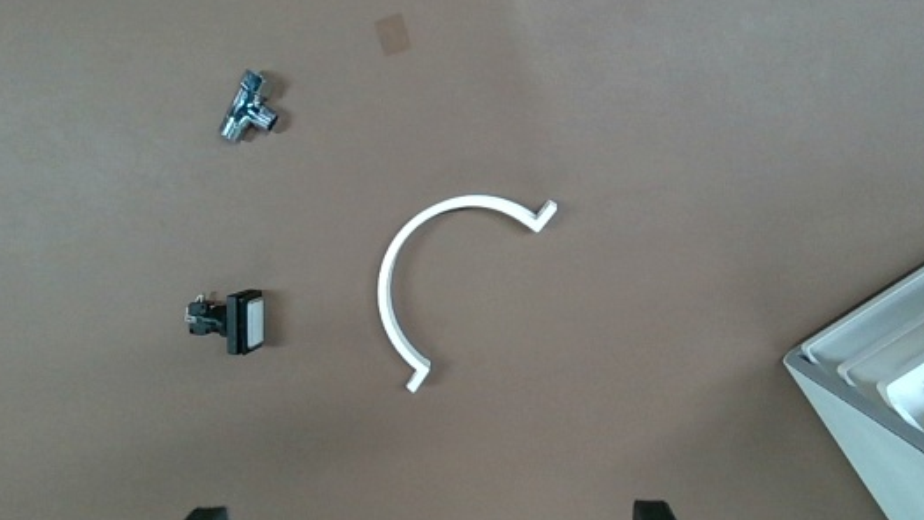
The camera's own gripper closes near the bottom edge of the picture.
Query: Please state the horizontal and vertical adjustment that aligns the gripper's axis with the white curved strip.
[1] right 0.3 cm, up 7.6 cm
[2] right 0.3 cm, down 7.6 cm
Result: 1
Query: How far does the hand have to reach forward to get level with the white curved strip?
[1] 86.7 cm
[2] 40.7 cm
Result: 2
